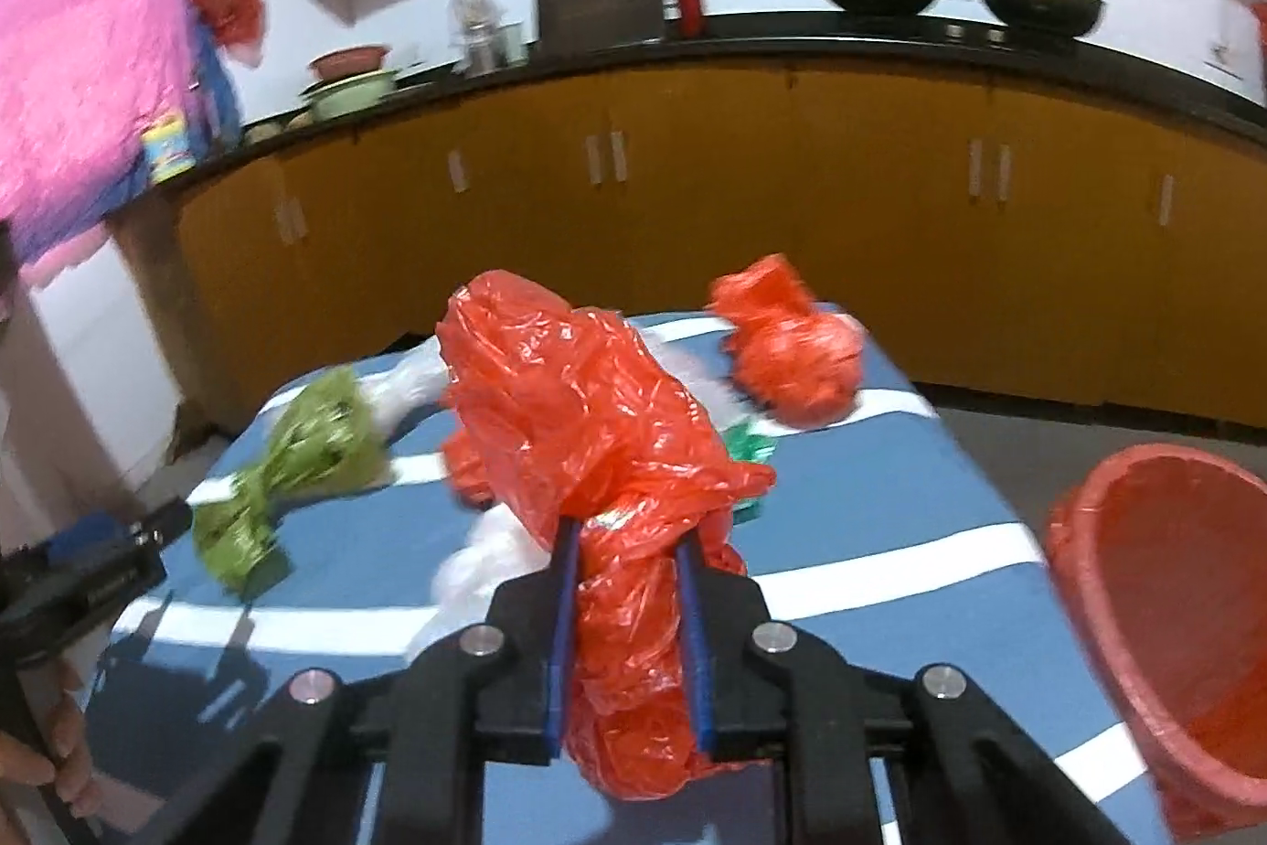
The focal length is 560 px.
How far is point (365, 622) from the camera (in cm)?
24.9
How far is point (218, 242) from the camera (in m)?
1.008
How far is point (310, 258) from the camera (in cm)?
125.9
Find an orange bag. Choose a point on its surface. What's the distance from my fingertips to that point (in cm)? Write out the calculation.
Where the fingertips would meet: at (632, 551), depth ≈ 12.9 cm
Orange bag: at (795, 354), depth ≈ 32.3 cm
Ahead = object depth - fingertip depth = 32.3 - 12.9 = 19.4 cm
Right of the fingertips ≈ 9.8 cm
Down from the fingertips ≈ -6.1 cm
Distance = √(ahead² + right² + down²) = √(19.4² + 9.8² + (-6.1)²) = 22.6 cm
